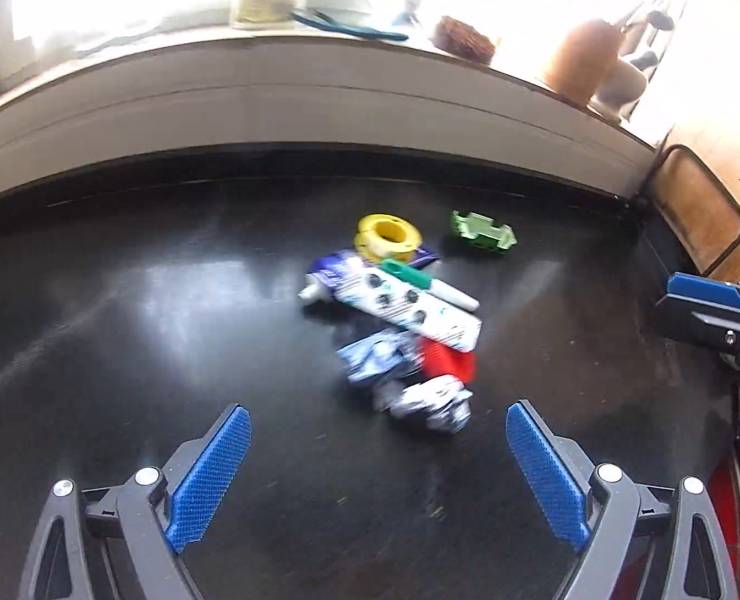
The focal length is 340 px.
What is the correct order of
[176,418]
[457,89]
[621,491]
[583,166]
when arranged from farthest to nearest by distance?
[583,166]
[457,89]
[176,418]
[621,491]

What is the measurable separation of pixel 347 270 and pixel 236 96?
23.3 cm

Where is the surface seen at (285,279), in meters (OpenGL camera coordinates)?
(-0.074, 0.018, -0.291)

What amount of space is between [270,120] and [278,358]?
0.852 feet

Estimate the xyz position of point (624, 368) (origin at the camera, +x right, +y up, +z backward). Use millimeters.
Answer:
(299, -78, -310)

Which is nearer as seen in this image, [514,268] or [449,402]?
[449,402]

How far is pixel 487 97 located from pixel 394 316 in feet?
0.988

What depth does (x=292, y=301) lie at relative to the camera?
279 mm

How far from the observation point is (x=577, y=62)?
288 mm

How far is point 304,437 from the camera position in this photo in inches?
8.55

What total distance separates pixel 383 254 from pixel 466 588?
27.8 centimetres

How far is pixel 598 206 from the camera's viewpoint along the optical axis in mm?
503

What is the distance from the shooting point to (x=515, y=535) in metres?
0.194

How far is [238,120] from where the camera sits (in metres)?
0.315

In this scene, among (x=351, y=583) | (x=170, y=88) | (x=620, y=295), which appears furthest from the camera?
(x=620, y=295)

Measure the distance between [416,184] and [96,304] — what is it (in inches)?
15.25

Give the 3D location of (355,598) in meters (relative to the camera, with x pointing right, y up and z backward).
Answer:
(-0.011, -0.193, -0.155)

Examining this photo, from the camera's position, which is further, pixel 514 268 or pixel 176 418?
pixel 514 268

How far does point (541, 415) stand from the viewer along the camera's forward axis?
259mm

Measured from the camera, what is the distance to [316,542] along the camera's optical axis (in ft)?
0.577

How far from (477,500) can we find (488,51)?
45.0cm

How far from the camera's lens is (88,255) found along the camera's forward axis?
0.863ft

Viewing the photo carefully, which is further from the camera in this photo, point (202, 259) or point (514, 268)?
point (514, 268)
